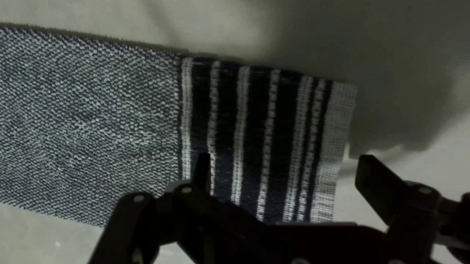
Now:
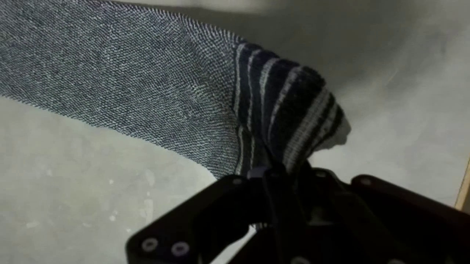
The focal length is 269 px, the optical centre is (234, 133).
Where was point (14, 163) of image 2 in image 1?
out of view
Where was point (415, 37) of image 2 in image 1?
out of view
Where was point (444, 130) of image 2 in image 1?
out of view
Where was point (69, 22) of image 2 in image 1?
out of view
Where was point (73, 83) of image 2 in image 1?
out of view
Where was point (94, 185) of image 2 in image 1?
[42, 251]
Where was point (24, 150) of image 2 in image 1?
out of view
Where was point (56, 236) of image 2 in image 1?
out of view
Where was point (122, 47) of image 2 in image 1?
out of view
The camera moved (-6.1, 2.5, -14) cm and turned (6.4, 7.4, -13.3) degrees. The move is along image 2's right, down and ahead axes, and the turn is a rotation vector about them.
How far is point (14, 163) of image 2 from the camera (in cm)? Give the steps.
Match in image 1: out of view, so can't triangulate
Depth: about 38.6 cm
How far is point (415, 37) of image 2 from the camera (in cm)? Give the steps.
Match in image 1: out of view, so can't triangulate
Depth: about 30.2 cm
